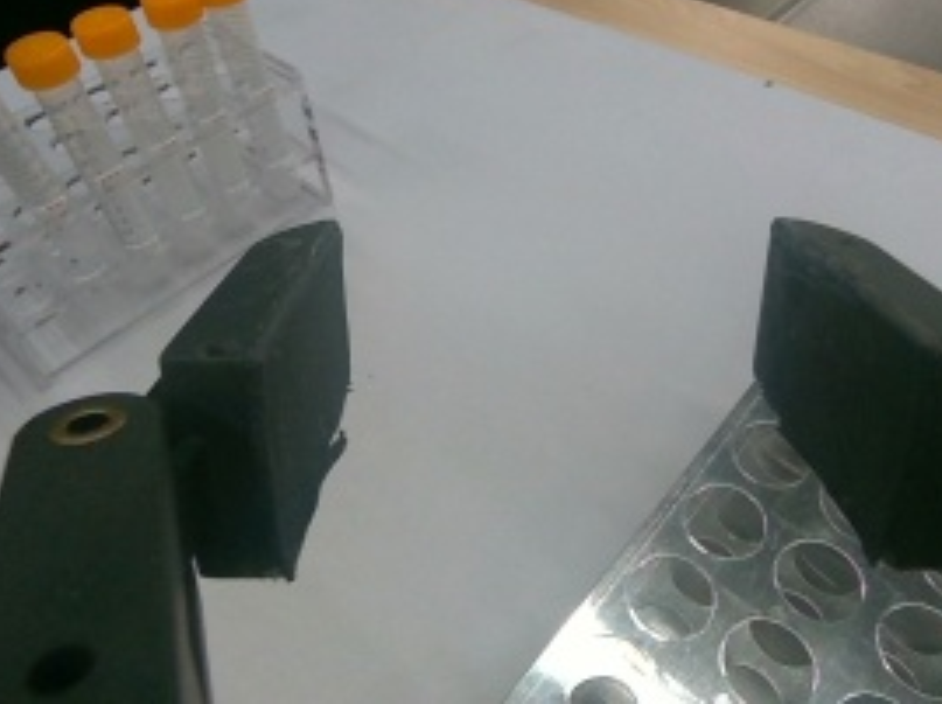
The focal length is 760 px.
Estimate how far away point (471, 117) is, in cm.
42.6
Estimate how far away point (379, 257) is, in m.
0.352
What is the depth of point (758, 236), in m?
0.349
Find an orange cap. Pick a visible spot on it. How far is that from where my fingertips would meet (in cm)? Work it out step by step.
Where the fingertips would meet: pixel (560, 328), depth ≈ 11.2 cm
Orange cap: pixel (43, 64), depth ≈ 25.5 cm
Forward = object depth − fingertip depth = 25.5 − 11.2 = 14.3 cm
Right of the fingertips ≈ -16.3 cm
Down from the fingertips ≈ -8.0 cm
Distance = √(forward² + right² + down²) = √(14.3² + (-16.3)² + (-8.0)²) = 23.1 cm
